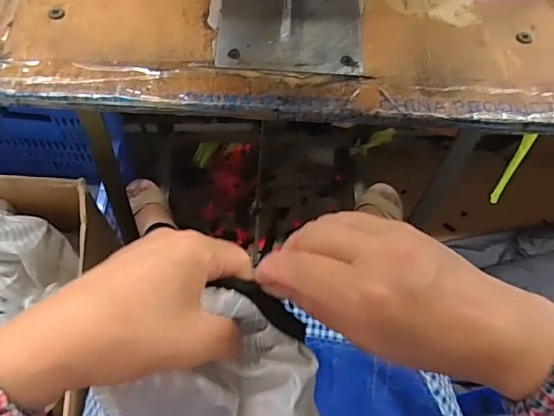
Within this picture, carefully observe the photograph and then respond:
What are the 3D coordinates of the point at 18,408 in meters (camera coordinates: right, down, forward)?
(-0.108, 0.083, 0.202)

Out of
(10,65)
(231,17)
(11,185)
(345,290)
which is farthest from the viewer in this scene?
(11,185)

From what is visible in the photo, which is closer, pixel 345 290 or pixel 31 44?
pixel 345 290

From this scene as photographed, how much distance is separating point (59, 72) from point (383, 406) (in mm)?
389

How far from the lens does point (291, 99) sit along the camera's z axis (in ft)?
1.264

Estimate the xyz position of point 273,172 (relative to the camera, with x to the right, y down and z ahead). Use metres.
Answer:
(-0.009, -0.092, 1.231)

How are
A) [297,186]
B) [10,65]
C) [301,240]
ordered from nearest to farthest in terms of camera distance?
[301,240] → [10,65] → [297,186]

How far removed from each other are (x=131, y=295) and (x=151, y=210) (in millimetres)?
669

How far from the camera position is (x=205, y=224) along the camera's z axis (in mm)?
1175

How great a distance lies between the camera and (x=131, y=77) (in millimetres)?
383

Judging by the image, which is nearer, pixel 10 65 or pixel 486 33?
pixel 10 65

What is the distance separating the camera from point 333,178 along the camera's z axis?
1.196 m

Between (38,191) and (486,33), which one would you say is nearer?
(486,33)

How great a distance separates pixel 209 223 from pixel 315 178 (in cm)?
29.2

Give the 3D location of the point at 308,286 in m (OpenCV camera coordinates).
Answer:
(0.015, 0.038, 0.237)

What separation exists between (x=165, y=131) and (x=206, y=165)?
18.5 cm

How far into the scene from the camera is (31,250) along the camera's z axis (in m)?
0.509

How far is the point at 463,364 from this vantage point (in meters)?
0.243

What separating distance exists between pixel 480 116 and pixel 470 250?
93.1cm

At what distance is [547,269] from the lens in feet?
3.803

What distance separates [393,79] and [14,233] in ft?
1.393

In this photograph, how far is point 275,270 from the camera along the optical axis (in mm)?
251

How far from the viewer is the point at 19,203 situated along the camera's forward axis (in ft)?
1.787
